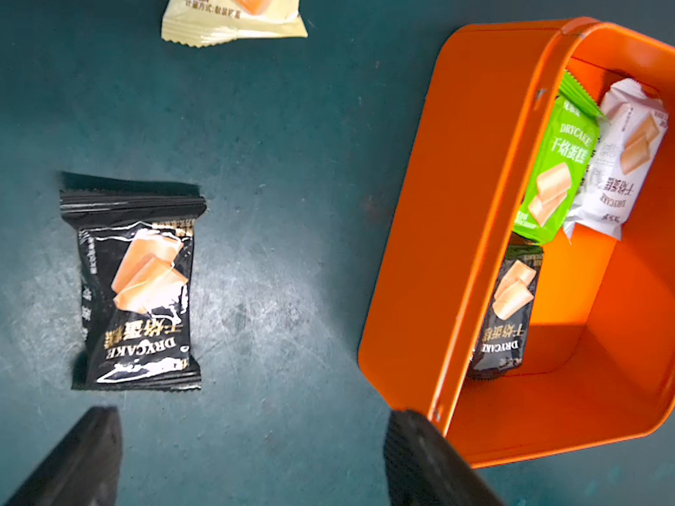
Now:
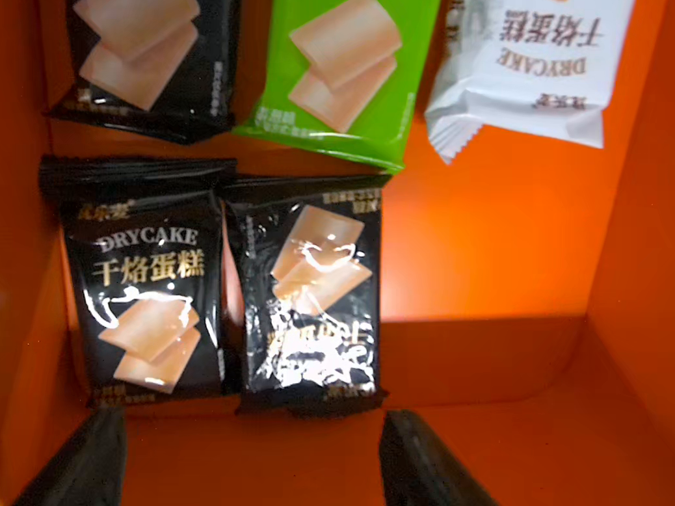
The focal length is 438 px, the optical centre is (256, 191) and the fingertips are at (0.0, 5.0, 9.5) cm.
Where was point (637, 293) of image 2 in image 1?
[620, 313]
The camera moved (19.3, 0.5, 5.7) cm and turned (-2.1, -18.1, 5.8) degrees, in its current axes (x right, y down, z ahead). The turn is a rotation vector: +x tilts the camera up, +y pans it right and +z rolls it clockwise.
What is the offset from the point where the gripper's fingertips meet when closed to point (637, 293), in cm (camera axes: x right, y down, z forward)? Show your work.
Match in image 1: (620, 313)
Lens distortion: small
Corrected for the turn = (620, 313) rotated by (2.1, 18.1, -5.8) degrees = (963, 284)
Disparity in x = 963 - 637 = 326 px
Pixels from centre = 963 - 256 = 707 px
Depth = (focal length * move right - pixels from centre * move ahead) / disparity = (438 * 19.3 - 707 * 5.7) / 326 = (8453.4 - 4029.9) / 326 = 4423.5 / 326 = 13.6 cm
Right of the camera: about 11.9 cm
Down from the camera: about 3.0 cm
From the fingertips = (right, down, depth) - fingertips = (11.9, 3.0, 13.6) - (0.0, 5.0, 9.5) = (11.9, -2.0, 4.1) cm
Between the fingers? no
